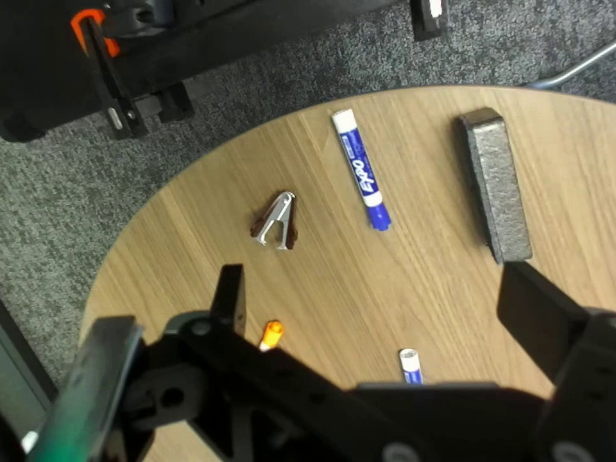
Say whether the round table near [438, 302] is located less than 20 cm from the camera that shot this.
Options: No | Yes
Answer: No
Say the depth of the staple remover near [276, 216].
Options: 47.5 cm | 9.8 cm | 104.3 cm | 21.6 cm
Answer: 47.5 cm
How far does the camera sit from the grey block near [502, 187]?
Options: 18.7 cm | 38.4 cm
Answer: 38.4 cm
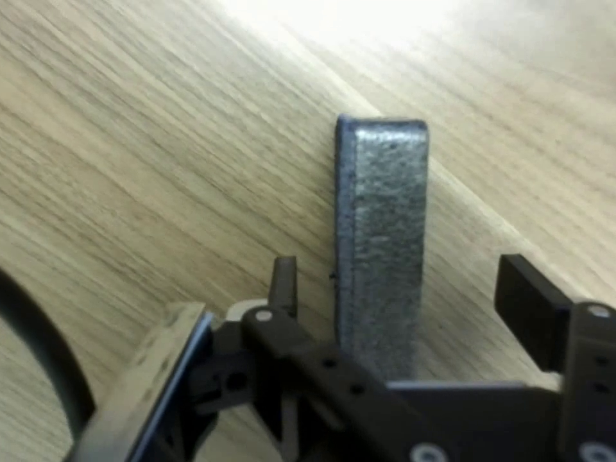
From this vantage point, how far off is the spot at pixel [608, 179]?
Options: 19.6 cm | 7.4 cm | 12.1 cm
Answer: 19.6 cm
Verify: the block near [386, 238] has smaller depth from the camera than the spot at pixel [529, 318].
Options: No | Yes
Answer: No
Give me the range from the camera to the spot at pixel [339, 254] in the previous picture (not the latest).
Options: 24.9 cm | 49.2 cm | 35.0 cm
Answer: 49.2 cm
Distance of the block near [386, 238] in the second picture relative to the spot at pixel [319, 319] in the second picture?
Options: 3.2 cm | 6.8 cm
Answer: 6.8 cm
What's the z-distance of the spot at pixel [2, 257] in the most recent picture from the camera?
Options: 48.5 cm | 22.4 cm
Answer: 22.4 cm
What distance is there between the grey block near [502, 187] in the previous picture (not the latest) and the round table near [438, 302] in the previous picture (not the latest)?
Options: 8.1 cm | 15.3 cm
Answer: 15.3 cm
